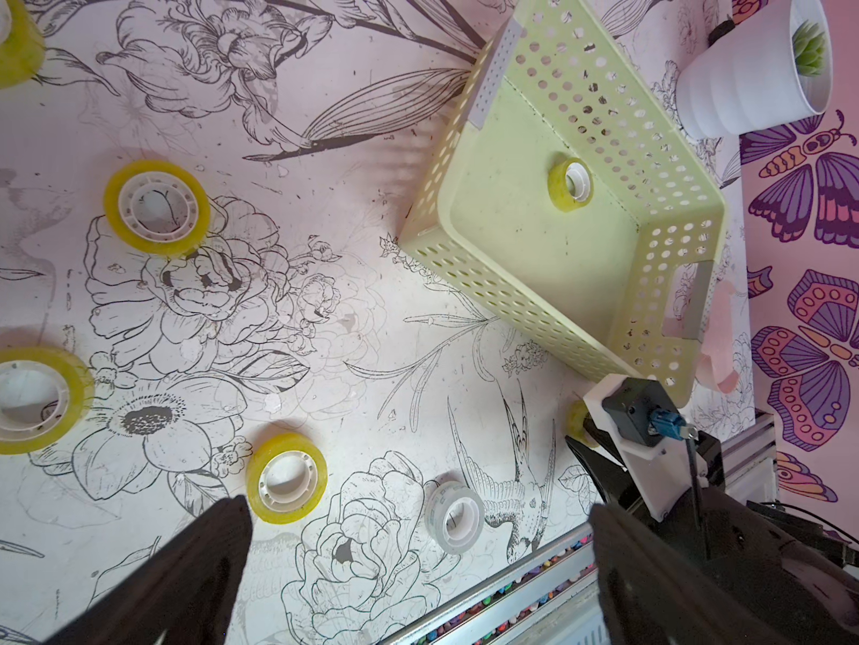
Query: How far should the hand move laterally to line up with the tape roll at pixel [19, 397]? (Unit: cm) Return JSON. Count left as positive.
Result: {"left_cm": 20.3}
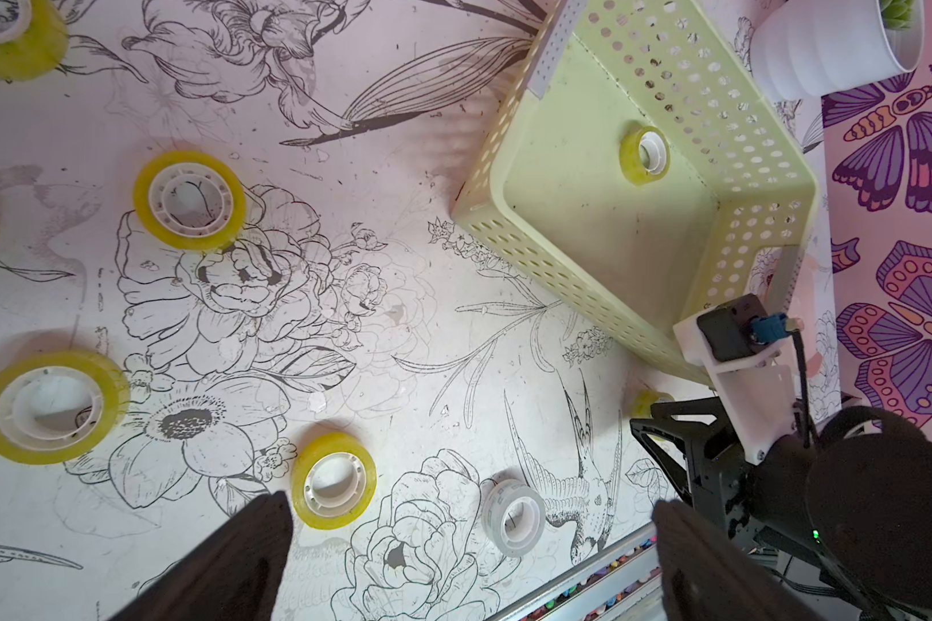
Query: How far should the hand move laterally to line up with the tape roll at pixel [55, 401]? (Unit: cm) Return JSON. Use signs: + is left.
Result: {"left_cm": 20.3}
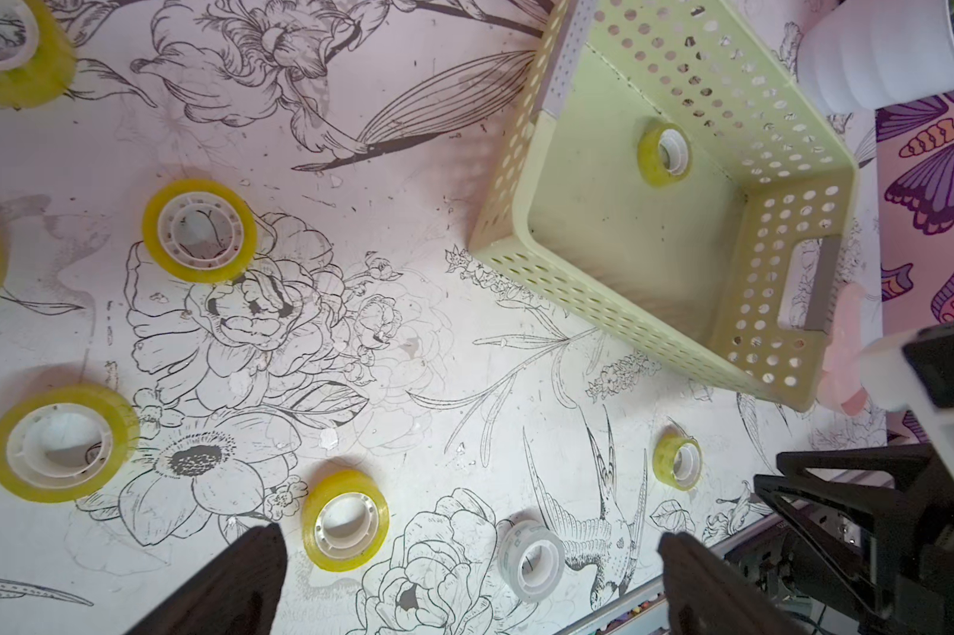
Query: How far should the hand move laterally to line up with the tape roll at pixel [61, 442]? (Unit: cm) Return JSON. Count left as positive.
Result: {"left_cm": 19.6}
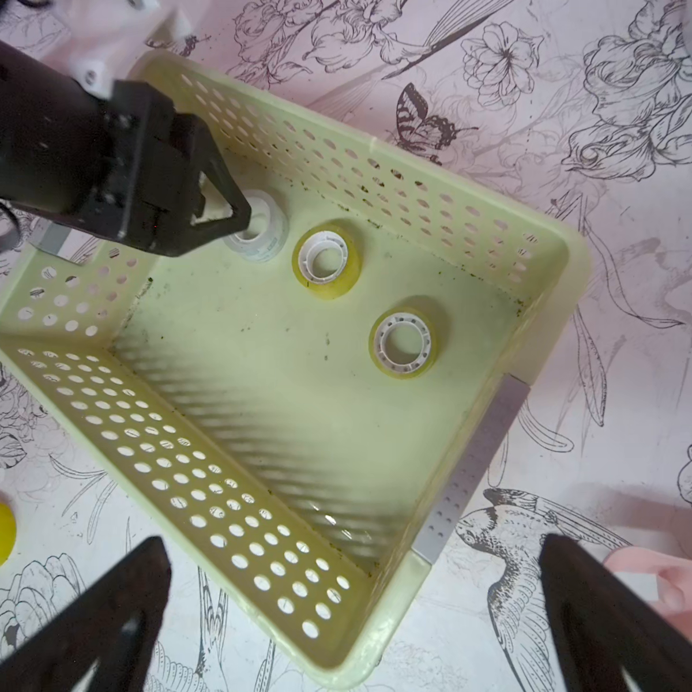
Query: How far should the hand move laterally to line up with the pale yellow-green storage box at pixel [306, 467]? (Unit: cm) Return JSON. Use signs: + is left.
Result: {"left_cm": 3.5}
